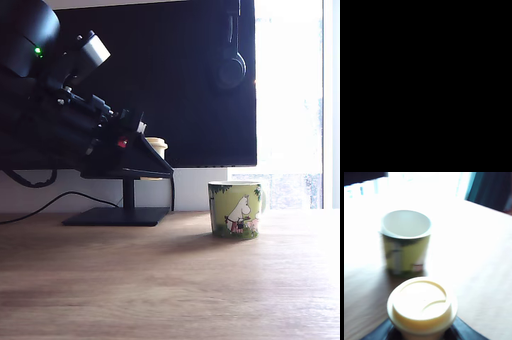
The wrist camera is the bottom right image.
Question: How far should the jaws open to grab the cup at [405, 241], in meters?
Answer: 0.063m.

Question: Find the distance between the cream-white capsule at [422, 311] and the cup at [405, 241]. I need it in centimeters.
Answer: 16.2cm.

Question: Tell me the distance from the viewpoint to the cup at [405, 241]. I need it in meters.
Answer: 0.239m.

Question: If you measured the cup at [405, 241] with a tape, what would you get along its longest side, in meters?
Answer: 0.100m.

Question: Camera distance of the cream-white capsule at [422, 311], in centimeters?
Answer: 8.8cm.

